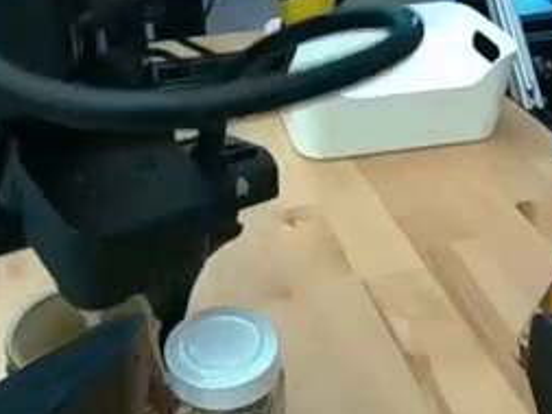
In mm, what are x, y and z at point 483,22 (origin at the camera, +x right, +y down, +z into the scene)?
(189, -168, 651)

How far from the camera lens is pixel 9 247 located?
0.785ft

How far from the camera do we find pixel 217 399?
0.258 metres

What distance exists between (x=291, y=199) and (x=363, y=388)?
0.195m

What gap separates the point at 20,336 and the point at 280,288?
0.700 ft

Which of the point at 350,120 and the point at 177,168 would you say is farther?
the point at 350,120

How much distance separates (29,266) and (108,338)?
422 mm

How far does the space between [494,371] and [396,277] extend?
0.096 m

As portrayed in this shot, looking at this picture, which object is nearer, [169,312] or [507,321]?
[169,312]

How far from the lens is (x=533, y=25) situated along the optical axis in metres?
0.783

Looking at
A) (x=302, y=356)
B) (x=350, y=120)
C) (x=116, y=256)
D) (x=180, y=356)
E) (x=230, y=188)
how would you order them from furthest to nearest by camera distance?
(x=350, y=120), (x=302, y=356), (x=180, y=356), (x=230, y=188), (x=116, y=256)

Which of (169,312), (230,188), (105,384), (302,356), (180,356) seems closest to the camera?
(105,384)

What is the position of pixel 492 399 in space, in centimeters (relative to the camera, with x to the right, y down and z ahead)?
(11.6, 10.4, 37.7)

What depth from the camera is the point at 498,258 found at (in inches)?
18.87

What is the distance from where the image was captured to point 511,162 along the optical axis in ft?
1.920

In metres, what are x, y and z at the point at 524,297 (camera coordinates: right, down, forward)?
(0.158, 0.058, 0.446)

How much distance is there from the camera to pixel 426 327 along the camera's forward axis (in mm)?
426

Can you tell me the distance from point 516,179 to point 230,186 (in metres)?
0.407

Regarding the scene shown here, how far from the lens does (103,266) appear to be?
0.186 m

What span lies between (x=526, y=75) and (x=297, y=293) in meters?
0.355

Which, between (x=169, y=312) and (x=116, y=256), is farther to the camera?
(x=169, y=312)

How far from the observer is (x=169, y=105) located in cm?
13.7

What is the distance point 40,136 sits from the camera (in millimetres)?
204
